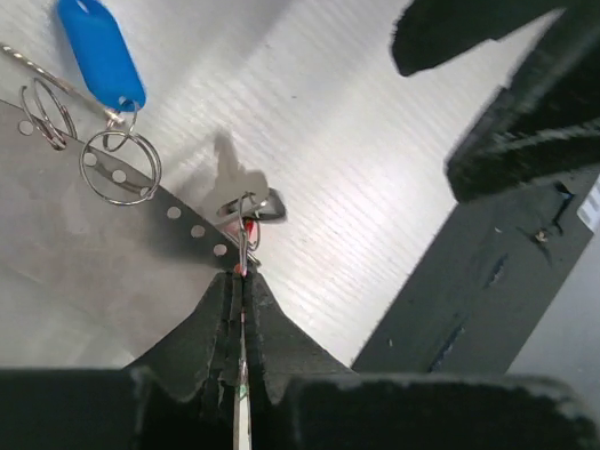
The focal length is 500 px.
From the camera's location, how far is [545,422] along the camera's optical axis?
3.4 cm

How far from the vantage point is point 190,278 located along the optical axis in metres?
0.21

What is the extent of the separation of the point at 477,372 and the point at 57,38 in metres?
0.31

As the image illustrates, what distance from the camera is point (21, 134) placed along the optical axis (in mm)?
159

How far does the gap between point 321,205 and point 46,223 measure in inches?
4.79

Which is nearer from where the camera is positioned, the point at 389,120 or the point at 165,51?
the point at 165,51

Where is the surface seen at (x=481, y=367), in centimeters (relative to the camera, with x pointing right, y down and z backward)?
(11.7, 9.3, -33.6)

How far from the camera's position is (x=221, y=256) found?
20.9 cm

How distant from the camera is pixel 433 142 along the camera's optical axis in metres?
0.26

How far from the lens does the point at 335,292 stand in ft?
0.84

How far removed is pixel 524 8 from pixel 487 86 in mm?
132

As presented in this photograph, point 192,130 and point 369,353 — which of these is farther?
point 369,353

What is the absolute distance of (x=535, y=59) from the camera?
95 mm

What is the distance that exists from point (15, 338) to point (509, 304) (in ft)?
0.94

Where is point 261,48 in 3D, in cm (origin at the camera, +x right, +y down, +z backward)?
(-1.6, -7.2, -20.2)

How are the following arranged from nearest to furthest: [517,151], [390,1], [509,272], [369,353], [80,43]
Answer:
[517,151]
[80,43]
[390,1]
[369,353]
[509,272]

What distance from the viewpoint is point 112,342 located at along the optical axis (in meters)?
0.20

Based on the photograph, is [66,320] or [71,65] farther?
[66,320]

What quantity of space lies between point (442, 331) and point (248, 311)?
225 millimetres

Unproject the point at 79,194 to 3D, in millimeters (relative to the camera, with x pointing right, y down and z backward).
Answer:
(-81, -11, -175)

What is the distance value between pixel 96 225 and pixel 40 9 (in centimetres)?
7.8

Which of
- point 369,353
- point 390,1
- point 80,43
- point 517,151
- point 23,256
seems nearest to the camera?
point 517,151

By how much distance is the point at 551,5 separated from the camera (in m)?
0.14
